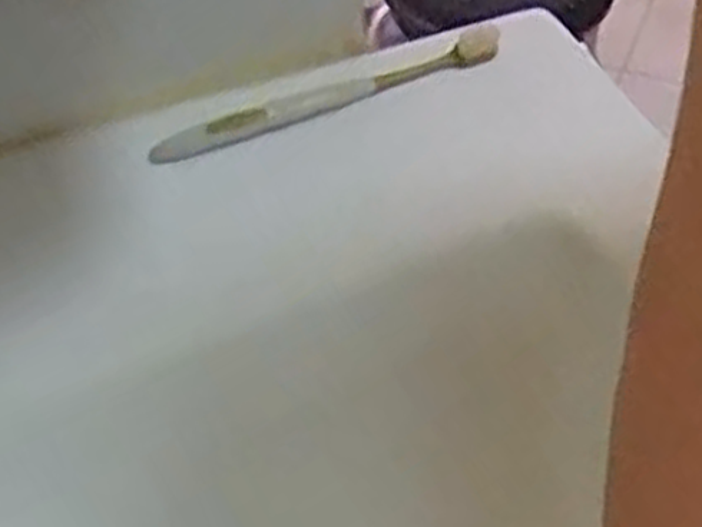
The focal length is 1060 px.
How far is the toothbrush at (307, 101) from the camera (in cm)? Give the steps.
Opposite edges: (148, 156), (498, 39)
True span parallel to the image plane: about 18.3 cm
Span in the image = sqrt((498 - 148)^2 + (156 - 39)^2) = 369 px
Distance from the camera = focal length * true span / span in the image = 1060 * 18.3 / 369 = 52.6 cm
